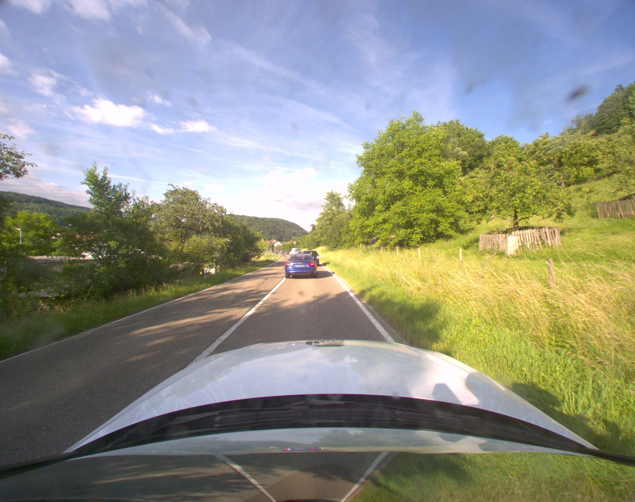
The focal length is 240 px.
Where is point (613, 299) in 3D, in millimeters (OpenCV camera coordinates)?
(4751, 805, 3868)

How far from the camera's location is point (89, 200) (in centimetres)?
883

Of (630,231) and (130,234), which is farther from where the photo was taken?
(630,231)

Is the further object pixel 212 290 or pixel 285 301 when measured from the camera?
pixel 212 290

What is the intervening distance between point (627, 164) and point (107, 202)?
25919 millimetres

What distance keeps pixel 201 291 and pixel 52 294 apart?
3966mm

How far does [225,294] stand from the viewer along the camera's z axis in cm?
851

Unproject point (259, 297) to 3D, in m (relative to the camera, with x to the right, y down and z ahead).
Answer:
(-2.09, 1.59, 7.97)

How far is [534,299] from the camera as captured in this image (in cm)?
413

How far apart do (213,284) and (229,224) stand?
10.8 m

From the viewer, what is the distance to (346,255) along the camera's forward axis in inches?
1096

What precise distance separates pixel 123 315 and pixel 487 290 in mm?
8980

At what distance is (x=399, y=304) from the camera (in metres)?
6.02

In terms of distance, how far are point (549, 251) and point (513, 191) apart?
13.0ft

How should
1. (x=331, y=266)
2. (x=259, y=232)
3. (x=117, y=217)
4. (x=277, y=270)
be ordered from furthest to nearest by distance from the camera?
(x=259, y=232) → (x=331, y=266) → (x=277, y=270) → (x=117, y=217)

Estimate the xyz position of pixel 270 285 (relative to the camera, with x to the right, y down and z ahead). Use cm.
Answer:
(-235, 160, 1087)

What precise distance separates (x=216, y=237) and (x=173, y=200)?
23.0 feet

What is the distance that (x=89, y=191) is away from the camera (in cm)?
870

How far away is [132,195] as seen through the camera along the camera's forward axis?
9.37 m

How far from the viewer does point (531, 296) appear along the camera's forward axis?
14.9 feet

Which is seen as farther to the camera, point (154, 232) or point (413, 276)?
point (154, 232)

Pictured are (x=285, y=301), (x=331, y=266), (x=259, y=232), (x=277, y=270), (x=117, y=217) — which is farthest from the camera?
(x=259, y=232)

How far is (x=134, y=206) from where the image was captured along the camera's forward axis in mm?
9476
